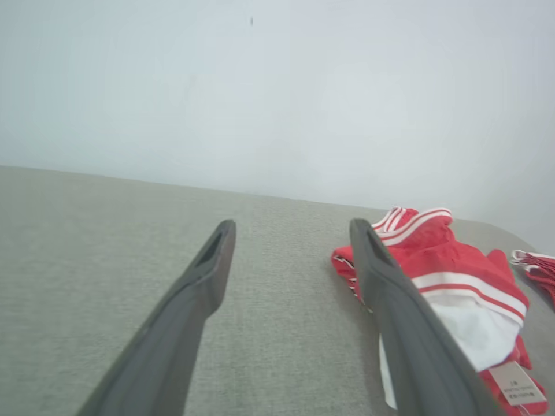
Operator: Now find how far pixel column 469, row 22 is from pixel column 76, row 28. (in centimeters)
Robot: 70 centimeters
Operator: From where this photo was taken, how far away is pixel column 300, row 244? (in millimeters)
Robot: 340 millimeters
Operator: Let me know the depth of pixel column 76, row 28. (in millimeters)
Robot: 435 millimeters
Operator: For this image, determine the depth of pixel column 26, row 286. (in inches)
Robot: 8 inches
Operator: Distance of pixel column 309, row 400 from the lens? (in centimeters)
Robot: 19 centimeters
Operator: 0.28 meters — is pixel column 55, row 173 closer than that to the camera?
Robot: No
